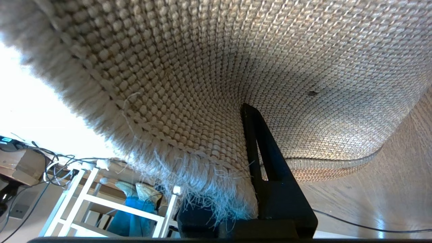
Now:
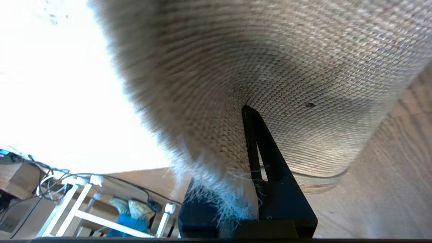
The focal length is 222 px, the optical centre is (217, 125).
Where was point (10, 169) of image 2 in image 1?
[15, 156]
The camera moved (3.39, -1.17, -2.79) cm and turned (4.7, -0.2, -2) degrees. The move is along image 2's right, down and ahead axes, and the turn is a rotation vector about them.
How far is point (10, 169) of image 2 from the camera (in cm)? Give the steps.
In image 1: (15, 156)
Lens distortion: small
With the camera's turn undone = (15, 156) rotated by (-4.7, 0.2, 2) degrees = (12, 168)
Shift in x = 12 − 10 = 2 px, too small to triangulate
Depth ≈ 104.3 cm
